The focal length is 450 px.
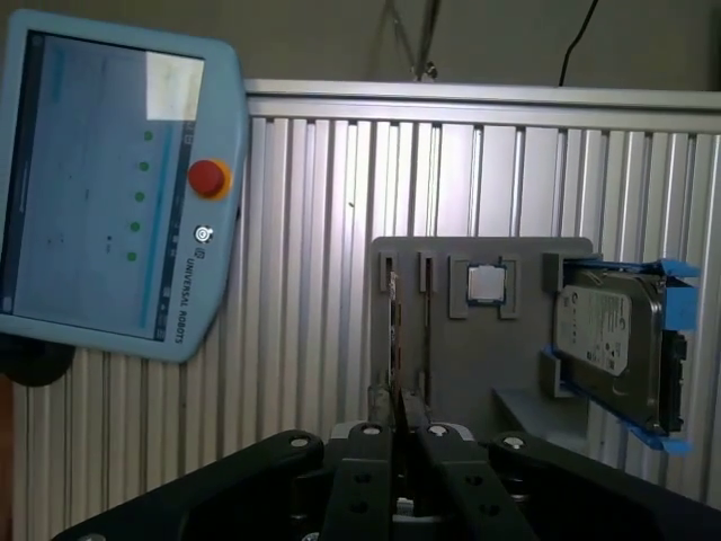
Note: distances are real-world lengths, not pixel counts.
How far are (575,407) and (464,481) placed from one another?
1.286 ft

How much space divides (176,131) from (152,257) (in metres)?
0.117

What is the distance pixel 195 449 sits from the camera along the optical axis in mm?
449

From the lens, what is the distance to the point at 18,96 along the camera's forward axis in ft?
1.328

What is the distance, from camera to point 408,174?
42.5 centimetres

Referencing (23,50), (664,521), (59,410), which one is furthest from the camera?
(59,410)

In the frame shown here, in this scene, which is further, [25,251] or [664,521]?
[25,251]

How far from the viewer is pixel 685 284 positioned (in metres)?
0.270

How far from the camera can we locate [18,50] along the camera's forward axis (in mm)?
404

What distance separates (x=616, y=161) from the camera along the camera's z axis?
0.416 m

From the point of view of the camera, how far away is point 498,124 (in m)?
0.420

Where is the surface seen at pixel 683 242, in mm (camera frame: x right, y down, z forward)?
(306, -31, 418)

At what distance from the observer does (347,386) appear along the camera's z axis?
43.8 centimetres

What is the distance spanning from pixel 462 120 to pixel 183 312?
317 mm

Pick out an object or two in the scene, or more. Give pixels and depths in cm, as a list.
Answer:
- grey holder tray (496, 348): 42.3 cm

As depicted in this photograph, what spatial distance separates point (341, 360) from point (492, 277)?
0.540 ft

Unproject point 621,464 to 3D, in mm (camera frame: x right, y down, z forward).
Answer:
(255, 186, 433)

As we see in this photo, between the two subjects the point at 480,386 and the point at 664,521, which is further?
the point at 480,386
